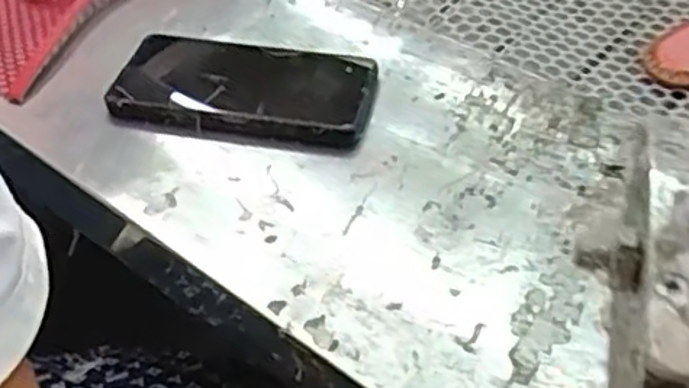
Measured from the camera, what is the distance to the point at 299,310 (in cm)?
40.5

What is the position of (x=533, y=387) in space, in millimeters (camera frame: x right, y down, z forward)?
(87, 89, 370)

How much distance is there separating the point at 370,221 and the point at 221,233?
82 millimetres

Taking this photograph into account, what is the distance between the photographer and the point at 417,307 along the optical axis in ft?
1.326

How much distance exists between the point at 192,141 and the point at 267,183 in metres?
0.064

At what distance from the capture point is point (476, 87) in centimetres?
52.2

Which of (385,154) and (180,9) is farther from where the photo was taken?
(180,9)

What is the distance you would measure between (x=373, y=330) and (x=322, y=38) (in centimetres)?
23.4

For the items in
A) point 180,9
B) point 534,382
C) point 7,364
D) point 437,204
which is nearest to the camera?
point 7,364

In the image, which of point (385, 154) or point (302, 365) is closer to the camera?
point (302, 365)

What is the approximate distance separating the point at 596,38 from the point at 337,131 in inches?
9.53

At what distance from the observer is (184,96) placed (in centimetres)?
52.0

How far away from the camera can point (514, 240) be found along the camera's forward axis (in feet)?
1.434

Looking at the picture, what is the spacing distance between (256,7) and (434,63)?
145mm

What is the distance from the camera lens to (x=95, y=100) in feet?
1.741

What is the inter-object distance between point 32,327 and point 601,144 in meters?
0.329

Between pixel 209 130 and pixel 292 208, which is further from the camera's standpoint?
pixel 209 130

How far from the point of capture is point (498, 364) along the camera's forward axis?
38.1 centimetres

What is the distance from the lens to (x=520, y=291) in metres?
0.411

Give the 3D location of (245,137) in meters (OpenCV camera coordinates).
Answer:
(-0.061, -0.035, 0.501)

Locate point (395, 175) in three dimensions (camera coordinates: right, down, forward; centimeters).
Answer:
(3.0, -1.1, 47.3)

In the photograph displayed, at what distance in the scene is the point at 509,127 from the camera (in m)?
0.501

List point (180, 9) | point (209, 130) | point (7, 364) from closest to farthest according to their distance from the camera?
point (7, 364), point (209, 130), point (180, 9)
